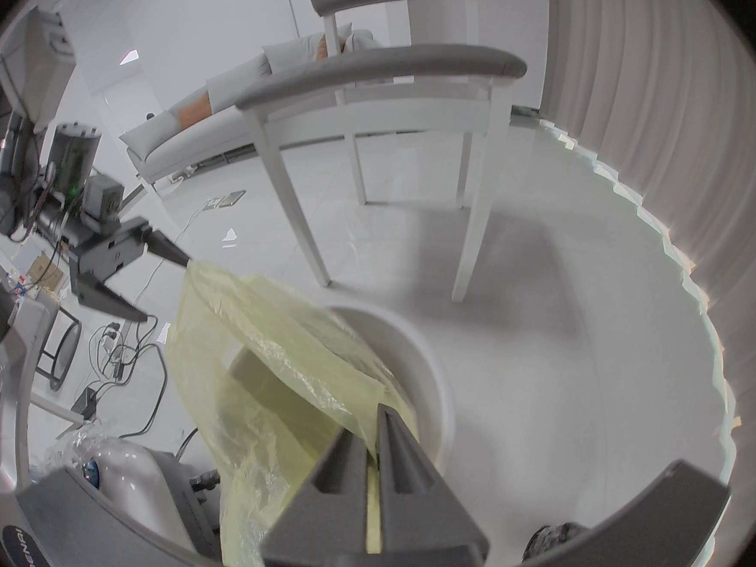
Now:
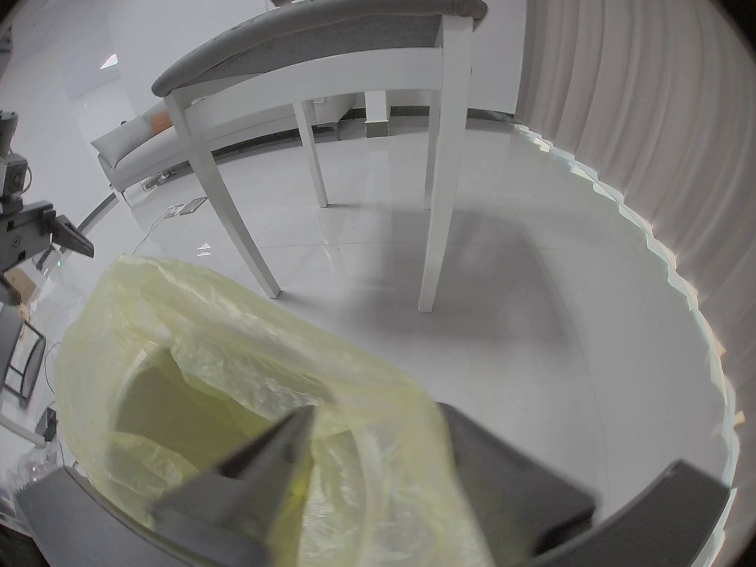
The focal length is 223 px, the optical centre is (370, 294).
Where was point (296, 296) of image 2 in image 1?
[345, 285]
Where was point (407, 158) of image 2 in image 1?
[437, 156]
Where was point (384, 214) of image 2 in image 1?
[418, 213]
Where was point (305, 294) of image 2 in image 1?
[352, 284]
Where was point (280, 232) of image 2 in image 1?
[323, 227]
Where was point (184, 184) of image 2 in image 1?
[216, 177]
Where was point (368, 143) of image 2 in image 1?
[397, 139]
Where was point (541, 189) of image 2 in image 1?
[563, 190]
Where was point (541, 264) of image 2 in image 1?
[559, 264]
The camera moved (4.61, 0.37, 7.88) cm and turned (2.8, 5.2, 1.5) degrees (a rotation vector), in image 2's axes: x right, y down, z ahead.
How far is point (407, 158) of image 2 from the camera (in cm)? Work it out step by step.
Same point in image 1: (437, 156)
Lens distortion: too large to triangulate
Estimated depth ≈ 91.5 cm
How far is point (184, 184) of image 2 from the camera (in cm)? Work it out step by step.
Same point in image 1: (216, 177)
Lens distortion: too large to triangulate
Estimated depth ≈ 122.4 cm
